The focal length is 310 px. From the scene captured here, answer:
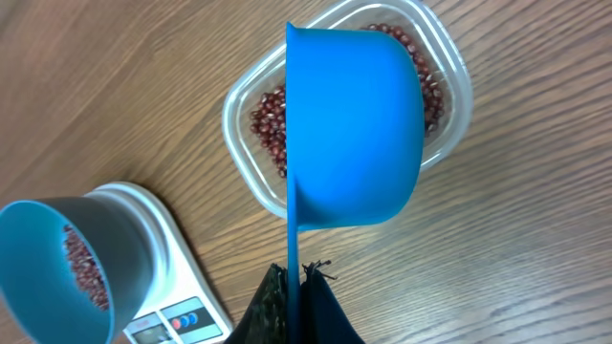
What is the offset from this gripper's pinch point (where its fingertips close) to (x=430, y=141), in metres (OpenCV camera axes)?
(0.086, -0.054, 0.114)

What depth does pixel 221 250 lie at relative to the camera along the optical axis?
0.343 m

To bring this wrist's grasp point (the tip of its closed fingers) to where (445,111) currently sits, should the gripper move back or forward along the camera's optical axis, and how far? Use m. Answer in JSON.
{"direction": "forward", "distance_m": 0.108}

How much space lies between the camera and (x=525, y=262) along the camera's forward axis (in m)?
0.242

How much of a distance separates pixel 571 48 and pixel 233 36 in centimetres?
26.5

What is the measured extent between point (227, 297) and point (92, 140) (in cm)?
25.3

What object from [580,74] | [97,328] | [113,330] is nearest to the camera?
[580,74]

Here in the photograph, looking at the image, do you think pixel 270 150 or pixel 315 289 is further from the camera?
pixel 270 150

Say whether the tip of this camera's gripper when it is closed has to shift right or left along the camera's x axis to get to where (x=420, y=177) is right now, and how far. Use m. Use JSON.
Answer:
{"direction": "right", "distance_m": 0.098}

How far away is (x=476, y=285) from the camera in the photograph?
0.258 metres

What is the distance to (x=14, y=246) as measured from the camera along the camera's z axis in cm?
32.4

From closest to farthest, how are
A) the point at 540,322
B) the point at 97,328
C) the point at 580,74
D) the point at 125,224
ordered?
the point at 580,74, the point at 540,322, the point at 125,224, the point at 97,328

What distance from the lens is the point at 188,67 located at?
314 millimetres

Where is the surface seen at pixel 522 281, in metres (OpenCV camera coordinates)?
(0.175, 0.089, 0.245)

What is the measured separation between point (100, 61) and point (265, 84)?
24.8cm

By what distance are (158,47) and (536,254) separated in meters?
0.395

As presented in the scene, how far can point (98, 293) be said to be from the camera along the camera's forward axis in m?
0.344

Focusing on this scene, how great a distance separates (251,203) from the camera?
31.8 cm

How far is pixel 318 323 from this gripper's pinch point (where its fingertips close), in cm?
3.5

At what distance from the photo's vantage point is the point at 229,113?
0.738 ft

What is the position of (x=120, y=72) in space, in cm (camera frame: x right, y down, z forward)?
(-20.5, -11.1, 34.5)

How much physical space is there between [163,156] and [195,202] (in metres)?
0.063

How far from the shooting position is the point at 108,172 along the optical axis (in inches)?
14.98

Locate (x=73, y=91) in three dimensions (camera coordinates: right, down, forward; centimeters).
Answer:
(-28.2, -9.7, 37.6)

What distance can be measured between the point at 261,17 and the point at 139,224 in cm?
23.9

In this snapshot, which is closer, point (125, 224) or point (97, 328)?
point (125, 224)

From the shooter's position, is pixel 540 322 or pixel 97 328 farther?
pixel 97 328
